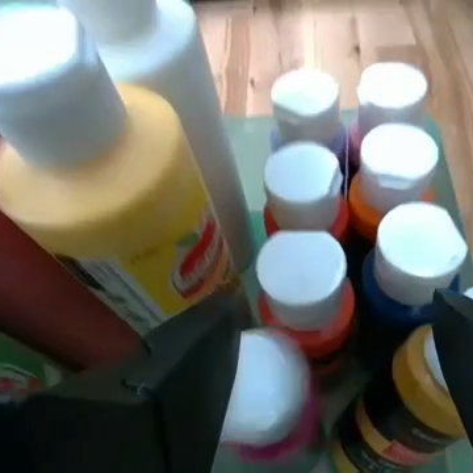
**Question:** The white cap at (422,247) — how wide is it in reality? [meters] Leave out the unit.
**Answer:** 0.026

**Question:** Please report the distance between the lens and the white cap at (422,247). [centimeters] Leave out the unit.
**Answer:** 12.7

